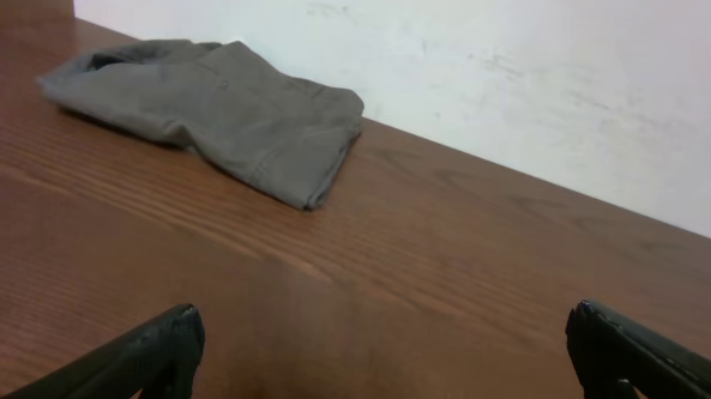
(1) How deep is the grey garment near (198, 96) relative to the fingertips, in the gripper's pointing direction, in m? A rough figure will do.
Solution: Roughly 0.35 meters.
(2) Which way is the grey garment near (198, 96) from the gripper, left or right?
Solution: Left.
